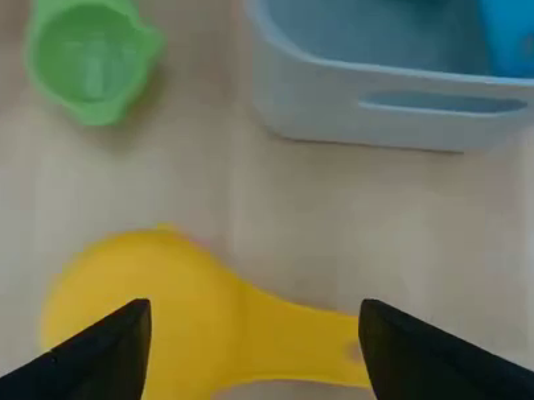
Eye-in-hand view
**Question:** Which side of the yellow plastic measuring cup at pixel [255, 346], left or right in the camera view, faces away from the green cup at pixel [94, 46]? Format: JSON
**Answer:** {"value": "right"}

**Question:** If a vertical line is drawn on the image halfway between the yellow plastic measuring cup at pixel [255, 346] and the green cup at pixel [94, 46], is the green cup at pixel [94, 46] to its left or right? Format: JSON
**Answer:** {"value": "left"}

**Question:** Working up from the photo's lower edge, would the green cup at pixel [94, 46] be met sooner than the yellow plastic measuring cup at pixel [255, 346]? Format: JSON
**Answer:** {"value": "no"}

